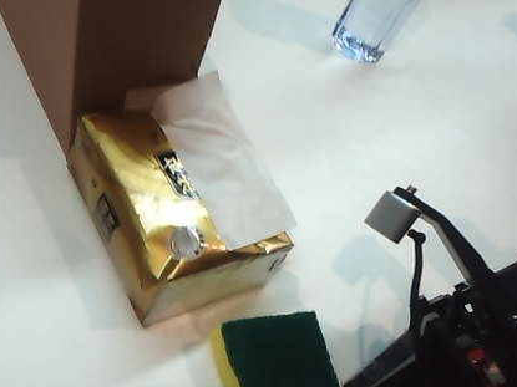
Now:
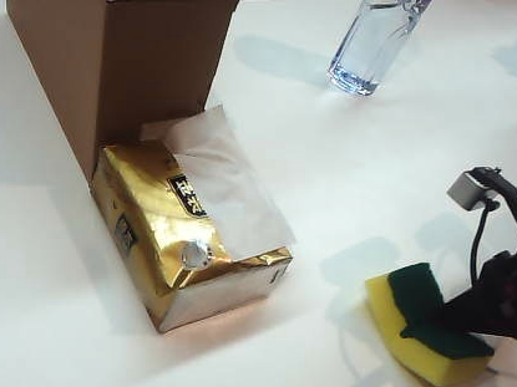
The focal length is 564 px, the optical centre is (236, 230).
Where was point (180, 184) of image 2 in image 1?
[168, 161]
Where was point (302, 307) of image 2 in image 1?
[301, 297]
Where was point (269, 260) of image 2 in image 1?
[268, 248]
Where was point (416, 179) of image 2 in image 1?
[424, 156]
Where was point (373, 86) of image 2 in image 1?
[379, 53]
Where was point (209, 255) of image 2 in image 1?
[202, 243]
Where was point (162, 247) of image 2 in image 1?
[148, 232]
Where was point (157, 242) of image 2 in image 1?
[142, 226]
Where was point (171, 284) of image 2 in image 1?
[157, 275]
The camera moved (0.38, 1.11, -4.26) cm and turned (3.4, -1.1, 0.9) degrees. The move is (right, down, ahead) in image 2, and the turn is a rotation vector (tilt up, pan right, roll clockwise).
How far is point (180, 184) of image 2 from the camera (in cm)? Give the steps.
In image 1: (168, 161)
Lens distortion: small
Without the rotation = (168, 161) rotated by (-3.4, 1.1, -0.9) degrees = (178, 196)
Shift in y = 196 - 184 = 12 px
Pixels from centre = 196 - 230 = -34 px
Depth = (focal length · move down - pixels from centre · move ahead) / shift = (564 · 1.11 - (-34) · (-4.26)) / 12 = (626.04 - 144.84) / 12 = 481.2 / 12 = 40.1 cm
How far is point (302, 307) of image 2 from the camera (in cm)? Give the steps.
In image 1: (301, 297)
Lens distortion: small
Without the rotation = (301, 297) rotated by (-3.4, 1.1, -0.9) degrees = (314, 330)
Shift in y = 330 - 307 = 23 px
Pixels from centre = 330 - 230 = 100 px
Depth = (focal length · move down - pixels from centre · move ahead) / shift = (564 · 1.11 - 100 · (-4.26)) / 23 = (626.04 - (-426)) / 23 = 1052.04 / 23 = 45.7 cm
